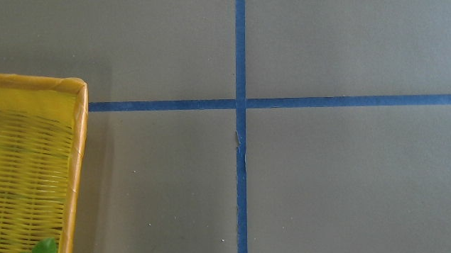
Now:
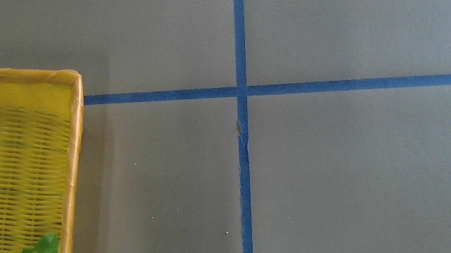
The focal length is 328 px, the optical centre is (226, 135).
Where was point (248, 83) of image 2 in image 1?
[247, 96]
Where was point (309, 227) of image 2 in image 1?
[302, 236]
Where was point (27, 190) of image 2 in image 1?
[26, 194]
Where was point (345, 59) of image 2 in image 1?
[340, 77]
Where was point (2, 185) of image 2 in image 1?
[1, 188]
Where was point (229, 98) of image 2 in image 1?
[228, 109]
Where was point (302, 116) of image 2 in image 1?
[298, 129]
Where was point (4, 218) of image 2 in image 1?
[1, 222]
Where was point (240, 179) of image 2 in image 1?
[237, 189]
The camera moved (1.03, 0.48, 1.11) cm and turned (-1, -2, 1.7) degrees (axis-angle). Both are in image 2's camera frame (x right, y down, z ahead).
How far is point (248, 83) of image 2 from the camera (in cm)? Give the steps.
Match in image 1: (247, 96)
Lens distortion: small
Without the rotation = (247, 96) rotated by (1, 2, -1.7) degrees = (257, 89)
Parallax in x = 257 − 248 = 9 px, too small to triangulate
Depth ≈ 32.9 cm
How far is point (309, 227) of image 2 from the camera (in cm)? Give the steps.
Match in image 1: (302, 236)
Lens distortion: small
Without the rotation = (302, 236) rotated by (1, 2, -1.7) degrees = (317, 228)
Parallax in x = 317 − 309 = 8 px, too small to triangulate
Depth ≈ 32.0 cm
